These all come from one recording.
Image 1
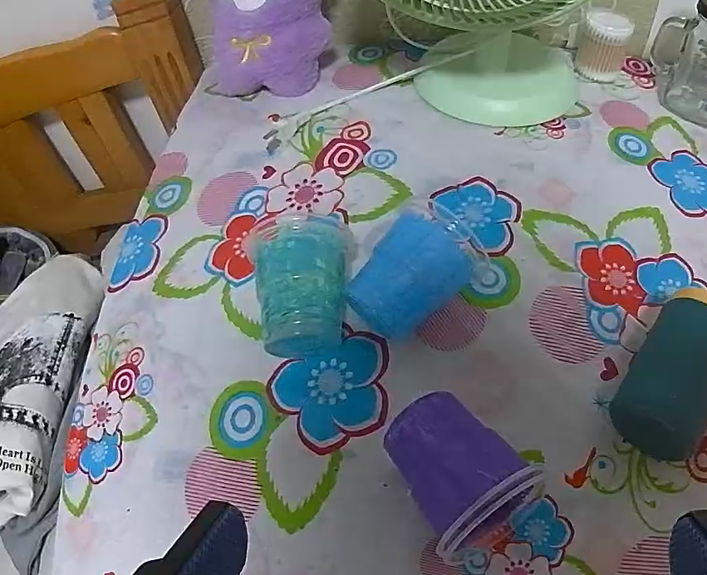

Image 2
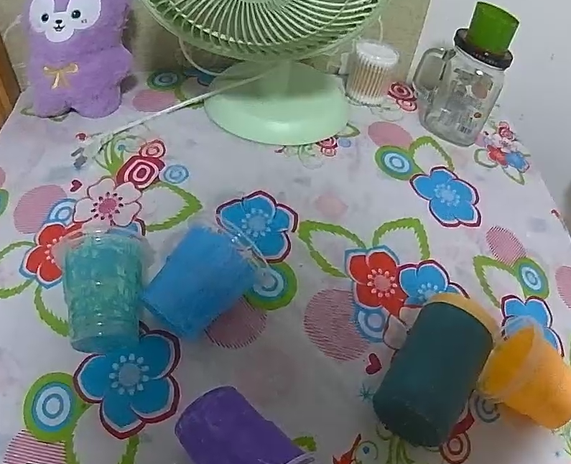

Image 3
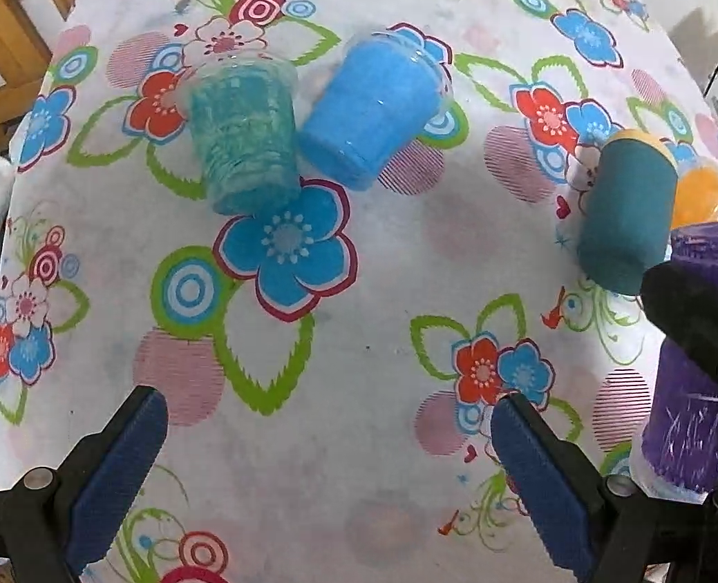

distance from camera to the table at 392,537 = 8.5 in
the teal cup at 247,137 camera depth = 8.1 in
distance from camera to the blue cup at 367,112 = 8.6 in
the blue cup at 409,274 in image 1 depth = 12.6 in
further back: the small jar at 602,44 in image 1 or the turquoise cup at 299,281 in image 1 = the small jar
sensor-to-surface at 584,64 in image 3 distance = 12.8 in
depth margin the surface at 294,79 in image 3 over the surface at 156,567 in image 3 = 3.5 in
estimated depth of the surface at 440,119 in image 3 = 11.3 in
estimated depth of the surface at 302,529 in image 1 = 11.7 in
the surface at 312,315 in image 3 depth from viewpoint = 9.6 in
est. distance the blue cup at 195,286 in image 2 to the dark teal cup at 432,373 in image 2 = 7.0 in
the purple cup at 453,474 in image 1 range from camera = 9.5 in
